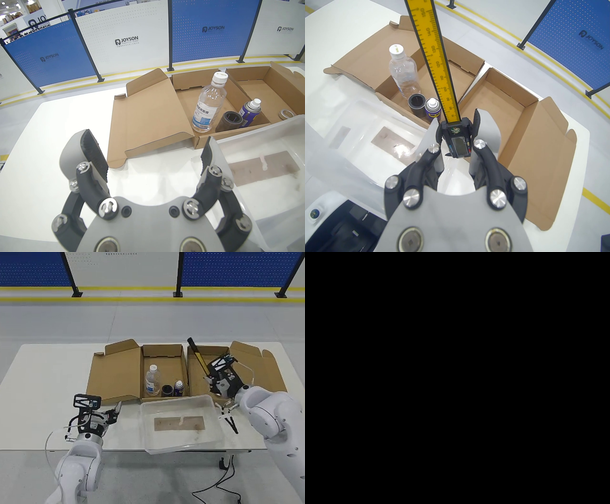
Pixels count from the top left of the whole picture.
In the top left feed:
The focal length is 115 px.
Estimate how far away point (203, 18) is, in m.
1.691
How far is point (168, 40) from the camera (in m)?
1.927
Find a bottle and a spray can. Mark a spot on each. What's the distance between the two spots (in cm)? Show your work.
Bottle: at (208, 105), depth ≈ 28.9 cm
Spray can: at (250, 110), depth ≈ 28.9 cm
Offset across the image ≈ 11.5 cm
Depth offset = 28.9 - 28.9 = 0.0 cm
Straight-line distance = sqrt(offset across the image^2 + depth offset^2) = sqrt(11.5^2 + 0.0^2) = 11.5 cm
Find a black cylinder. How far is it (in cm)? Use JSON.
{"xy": [231, 120], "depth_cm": 32.7}
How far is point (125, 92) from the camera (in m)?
0.566
